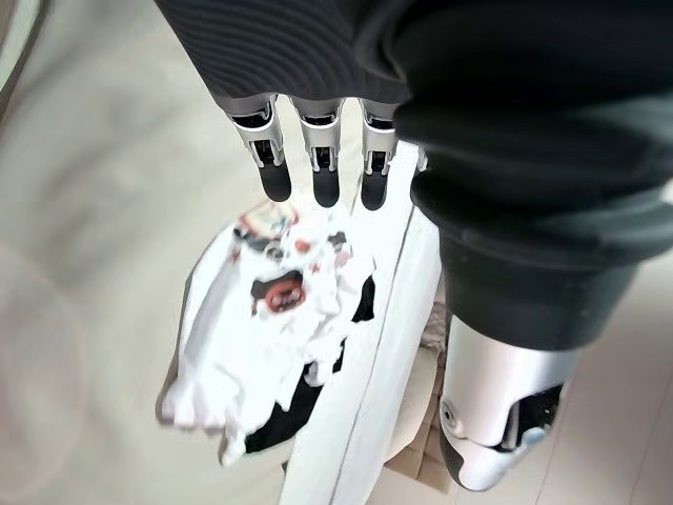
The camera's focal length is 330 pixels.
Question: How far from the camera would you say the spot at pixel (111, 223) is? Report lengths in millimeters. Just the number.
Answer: 339

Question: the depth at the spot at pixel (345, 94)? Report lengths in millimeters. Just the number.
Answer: 84

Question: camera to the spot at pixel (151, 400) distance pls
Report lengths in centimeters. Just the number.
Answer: 38.5

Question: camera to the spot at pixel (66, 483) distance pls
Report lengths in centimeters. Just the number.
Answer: 34.5

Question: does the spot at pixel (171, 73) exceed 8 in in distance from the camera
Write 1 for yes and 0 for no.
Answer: 1

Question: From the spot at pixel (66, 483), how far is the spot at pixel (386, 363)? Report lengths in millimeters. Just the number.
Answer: 895

